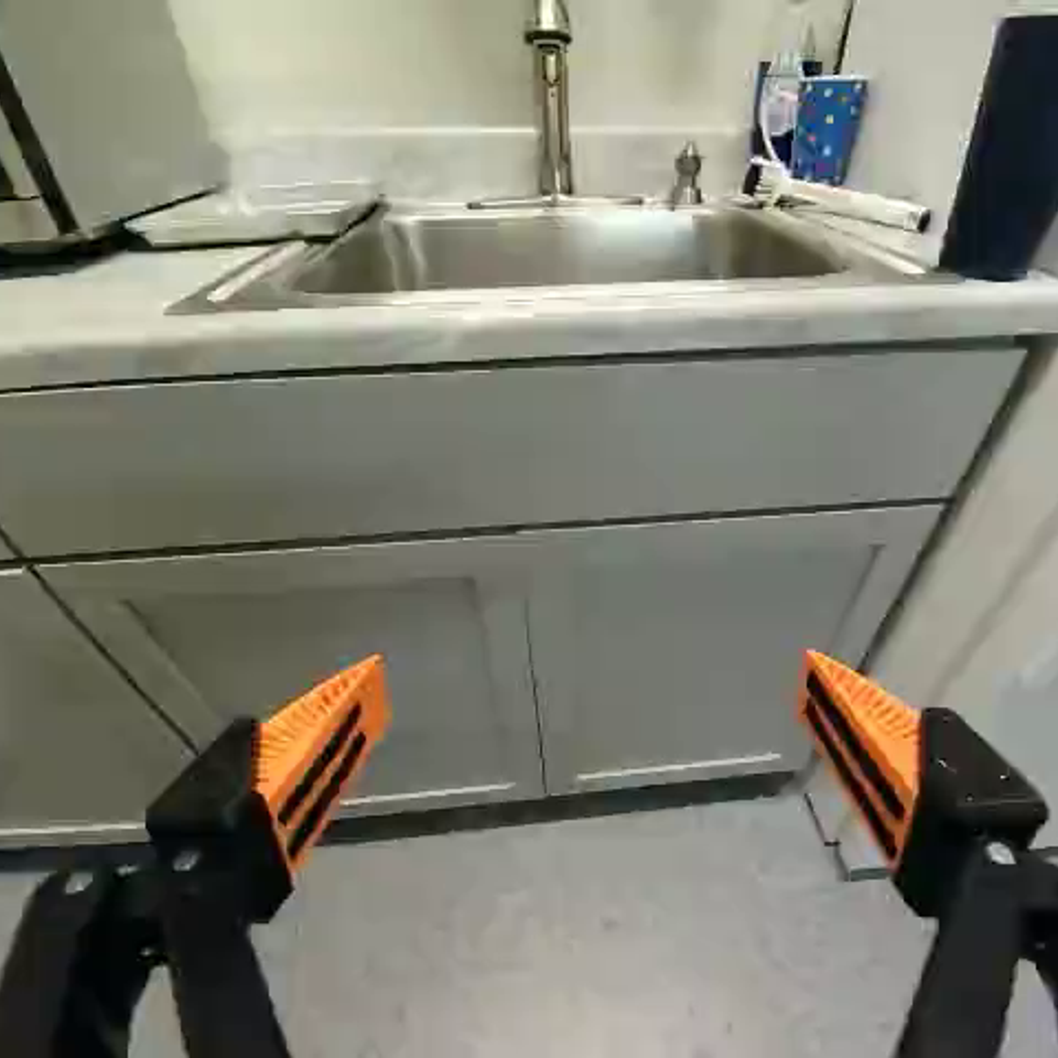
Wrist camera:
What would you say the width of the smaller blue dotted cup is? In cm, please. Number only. 8.3
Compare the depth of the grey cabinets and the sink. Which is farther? sink
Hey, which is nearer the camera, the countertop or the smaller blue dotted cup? countertop
